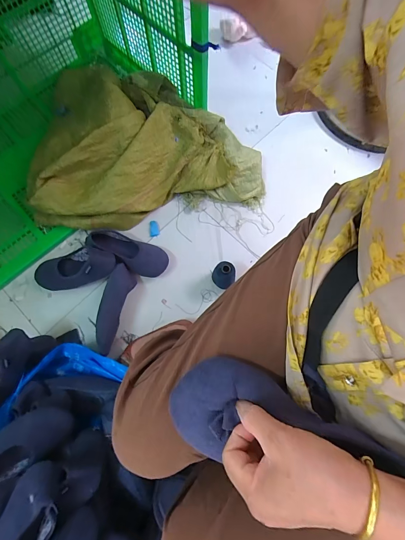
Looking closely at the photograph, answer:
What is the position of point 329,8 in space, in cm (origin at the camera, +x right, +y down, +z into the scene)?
(10.4, -21.3, 22.9)

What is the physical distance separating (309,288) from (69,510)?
603mm

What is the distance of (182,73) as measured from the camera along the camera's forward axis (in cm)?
86.7

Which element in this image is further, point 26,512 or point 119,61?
point 119,61

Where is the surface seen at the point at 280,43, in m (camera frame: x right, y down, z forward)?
(0.071, -0.205, 0.253)

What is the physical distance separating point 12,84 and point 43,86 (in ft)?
0.331

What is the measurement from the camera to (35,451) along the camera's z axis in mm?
565

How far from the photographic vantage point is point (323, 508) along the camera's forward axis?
0.198 m

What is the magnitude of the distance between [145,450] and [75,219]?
72.0cm

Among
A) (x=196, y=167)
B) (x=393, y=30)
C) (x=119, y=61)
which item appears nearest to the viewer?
(x=393, y=30)

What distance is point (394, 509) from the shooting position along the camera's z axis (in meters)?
0.187

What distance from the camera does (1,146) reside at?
3.174 feet

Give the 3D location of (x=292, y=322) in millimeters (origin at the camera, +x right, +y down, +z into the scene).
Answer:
(103, 60, 319)

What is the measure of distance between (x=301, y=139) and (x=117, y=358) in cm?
91.7

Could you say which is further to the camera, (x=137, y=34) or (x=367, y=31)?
(x=137, y=34)

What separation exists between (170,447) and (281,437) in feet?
0.464

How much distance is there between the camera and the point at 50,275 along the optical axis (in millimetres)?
832

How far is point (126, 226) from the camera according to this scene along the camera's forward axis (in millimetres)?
886

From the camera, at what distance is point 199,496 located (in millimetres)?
322

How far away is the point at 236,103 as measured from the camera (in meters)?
1.124

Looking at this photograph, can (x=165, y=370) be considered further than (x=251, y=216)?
No

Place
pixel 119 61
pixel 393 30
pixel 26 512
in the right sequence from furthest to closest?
1. pixel 119 61
2. pixel 26 512
3. pixel 393 30

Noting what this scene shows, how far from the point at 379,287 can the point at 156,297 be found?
68.1cm
